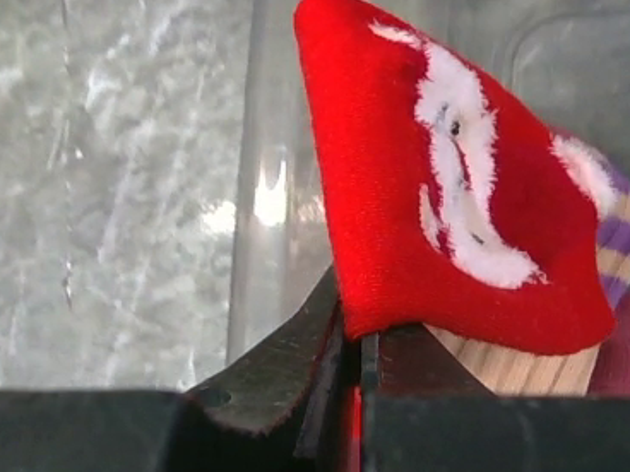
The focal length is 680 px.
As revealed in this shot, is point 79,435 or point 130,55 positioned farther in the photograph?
point 130,55

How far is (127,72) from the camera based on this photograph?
0.362m

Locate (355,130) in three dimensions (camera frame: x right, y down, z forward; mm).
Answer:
(7, -18, 114)

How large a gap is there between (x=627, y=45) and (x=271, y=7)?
16.6 centimetres

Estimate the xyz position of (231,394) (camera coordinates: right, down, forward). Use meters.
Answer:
(-0.009, 0.018, 0.078)

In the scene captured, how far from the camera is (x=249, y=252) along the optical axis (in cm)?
32.4

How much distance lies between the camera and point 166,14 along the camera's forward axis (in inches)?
13.88

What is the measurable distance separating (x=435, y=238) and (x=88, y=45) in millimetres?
314

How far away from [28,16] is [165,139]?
0.128 metres

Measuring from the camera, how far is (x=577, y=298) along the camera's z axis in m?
0.156

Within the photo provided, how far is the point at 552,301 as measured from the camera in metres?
0.146

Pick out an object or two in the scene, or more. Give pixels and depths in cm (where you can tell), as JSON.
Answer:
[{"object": "white-marked red sock", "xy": [444, 195], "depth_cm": 12.2}, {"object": "clear bin", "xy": [255, 127]}, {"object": "tan striped sock", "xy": [618, 233]}]

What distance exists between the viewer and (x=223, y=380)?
84 mm

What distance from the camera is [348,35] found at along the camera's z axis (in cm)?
12.5

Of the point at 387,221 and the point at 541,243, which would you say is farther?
the point at 541,243

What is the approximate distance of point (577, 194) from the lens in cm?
15.8

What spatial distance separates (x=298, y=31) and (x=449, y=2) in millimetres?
175

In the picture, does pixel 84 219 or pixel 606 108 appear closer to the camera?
pixel 606 108
